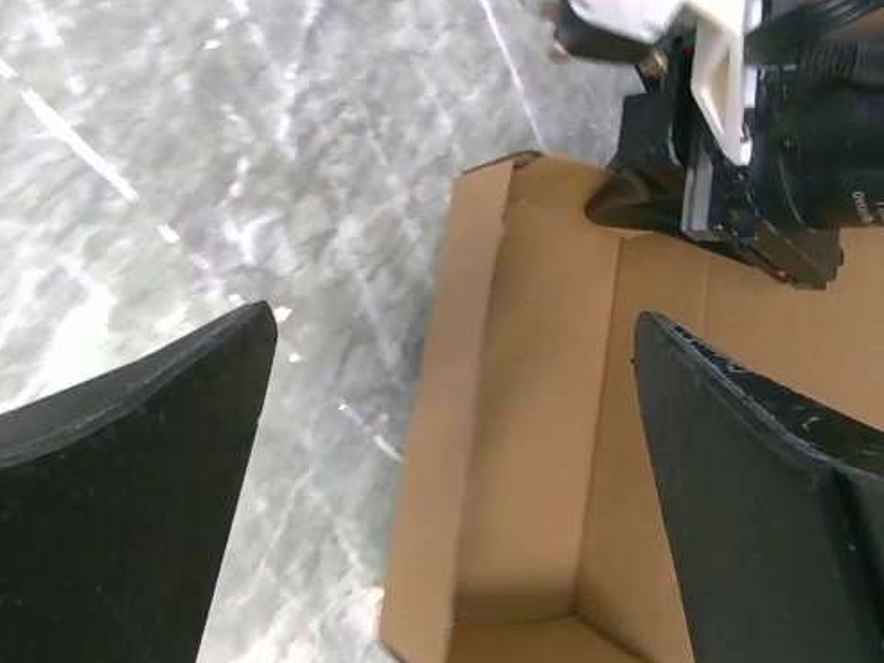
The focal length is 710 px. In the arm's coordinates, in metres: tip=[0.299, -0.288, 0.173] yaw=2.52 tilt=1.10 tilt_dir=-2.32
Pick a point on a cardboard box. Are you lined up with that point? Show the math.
Cardboard box: at (530, 559)
Spot straight below the gripper: (382, 354)
Gap right in the picture ≈ 0.064 m
Gap up in the picture ≈ -0.084 m
Picture right, in the arm's axes = (cos(yaw), sin(yaw)) = (cos(2.52), sin(2.52)) = (-0.813, 0.582)
Picture up, in the arm's axes = (-sin(yaw), cos(yaw)) = (-0.582, -0.813)
Move = gap right × picture right + gap up × picture up = 0.064 × (-0.813, 0.582) + (-0.084) × (-0.582, -0.813) = (-0.003, 0.106) m
New position = tip + move = (0.299, -0.288) + (-0.003, 0.106) = (0.296, -0.182) m
Length of the move = √((-0.003)² + 0.106²) = 0.106 m
Lined up (within 0.02 m)? 0.106 ≥ 0.02, so no
